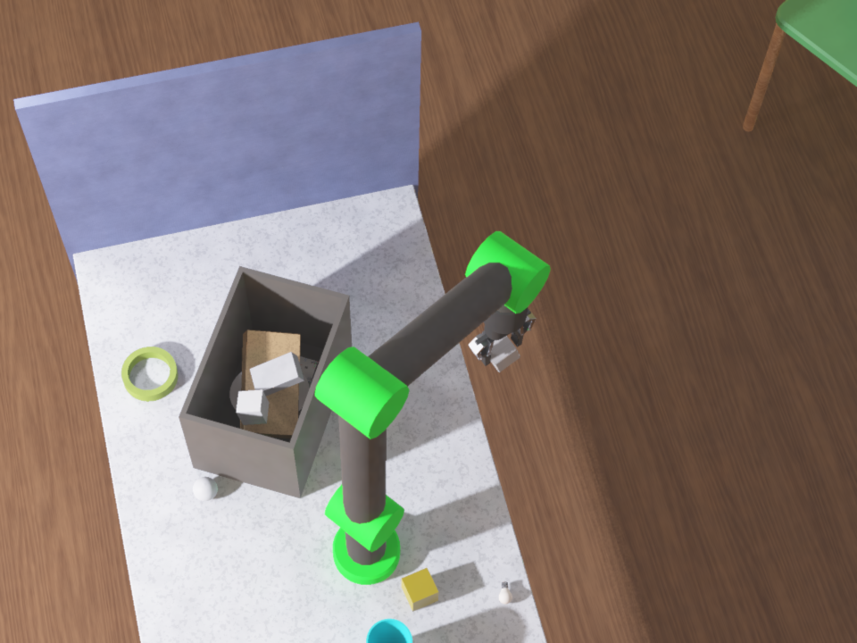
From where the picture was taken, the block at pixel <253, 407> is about 2.73 metres away.
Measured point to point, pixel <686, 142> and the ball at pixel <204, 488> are 1.89 metres apart.
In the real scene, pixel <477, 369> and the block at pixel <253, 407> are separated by 1.24 metres, point to point.
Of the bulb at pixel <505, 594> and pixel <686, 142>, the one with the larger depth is pixel <686, 142>.
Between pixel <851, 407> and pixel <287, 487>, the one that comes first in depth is pixel <287, 487>.
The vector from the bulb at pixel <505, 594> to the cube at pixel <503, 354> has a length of 0.41 metres.
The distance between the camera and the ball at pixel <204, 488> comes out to 2.83 metres.
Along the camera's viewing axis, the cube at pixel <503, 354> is 2.72 metres out.
